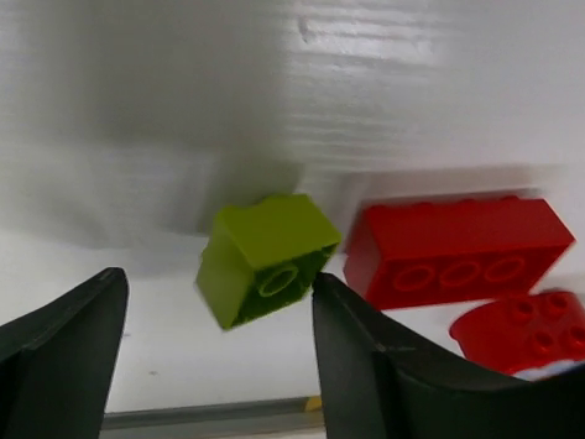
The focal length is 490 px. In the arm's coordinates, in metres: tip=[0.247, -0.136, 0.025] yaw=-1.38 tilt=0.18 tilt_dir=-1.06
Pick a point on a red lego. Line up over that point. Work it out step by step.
Red lego: pixel (418, 254)
Going straight down, the gripper lands at: (212, 281)
Error right in the image ≈ 0.060 m
Error up in the image ≈ 0.011 m
Image right, in the arm's axes = (cos(yaw), sin(yaw)) = (cos(-1.38), sin(-1.38)) = (0.190, -0.982)
Image up, in the arm's axes = (-sin(yaw), cos(yaw)) = (0.982, 0.190)
Move = error right × image right + error up × image up = 0.060 × (0.190, -0.982) + 0.011 × (0.982, 0.190) = (0.022, -0.057) m
New position = tip + move = (0.247, -0.136) + (0.022, -0.057) = (0.269, -0.193) m
Length of the move = √(0.022² + (-0.057)²) = 0.061 m
Lined up to begin with (within 0.02 m)? 0.061 ≥ 0.02, so no
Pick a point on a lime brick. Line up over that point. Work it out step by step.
Lime brick: pixel (266, 252)
Going straight down, the gripper lands at: (212, 281)
Error right in the image ≈ 0.014 m
Error up in the image ≈ 0.020 m
Image right, in the arm's axes = (cos(yaw), sin(yaw)) = (cos(-1.38), sin(-1.38)) = (0.190, -0.982)
Image up, in the arm's axes = (-sin(yaw), cos(yaw)) = (0.982, 0.190)
Move = error right × image right + error up × image up = 0.014 × (0.190, -0.982) + 0.020 × (0.982, 0.190) = (0.022, -0.010) m
New position = tip + move = (0.247, -0.136) + (0.022, -0.010) = (0.269, -0.146) m
Length of the move = √(0.022² + (-0.010)²) = 0.024 m
Lined up to begin with (within 0.02 m)? 0.024 ≥ 0.02, so no
